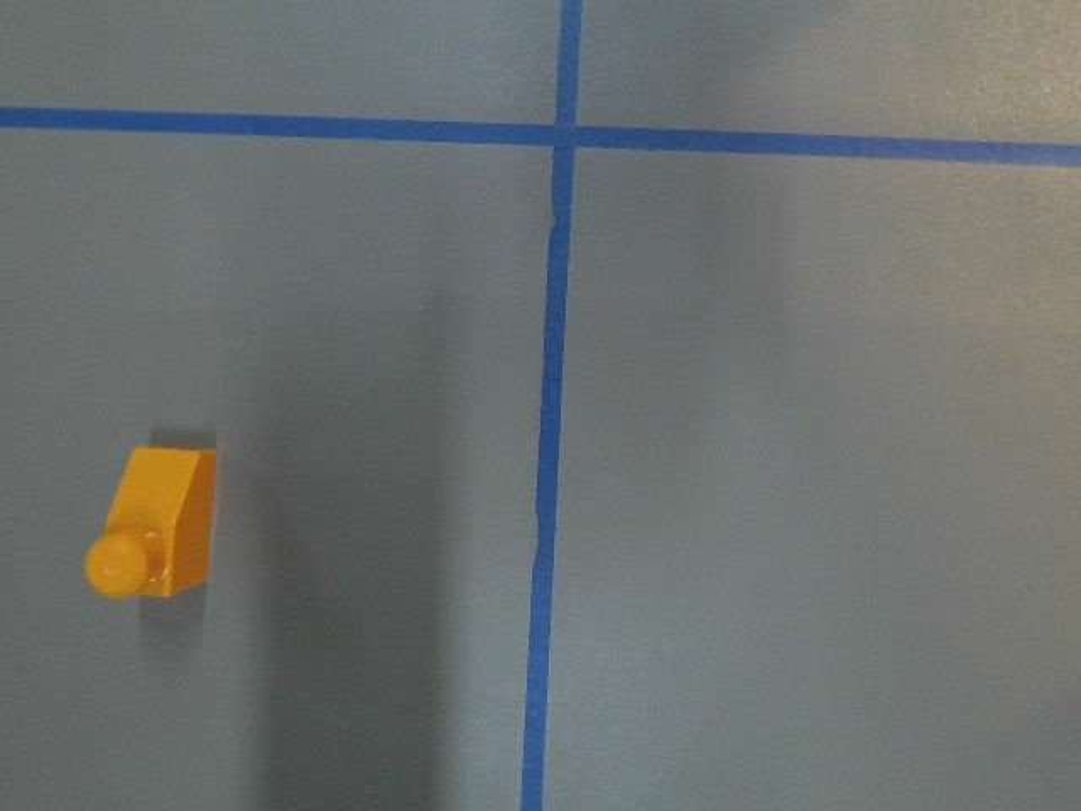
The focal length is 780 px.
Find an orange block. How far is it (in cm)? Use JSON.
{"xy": [152, 553], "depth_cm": 33.4}
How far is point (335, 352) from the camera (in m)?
0.379
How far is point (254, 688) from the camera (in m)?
0.378
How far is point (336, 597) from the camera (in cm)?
37.8
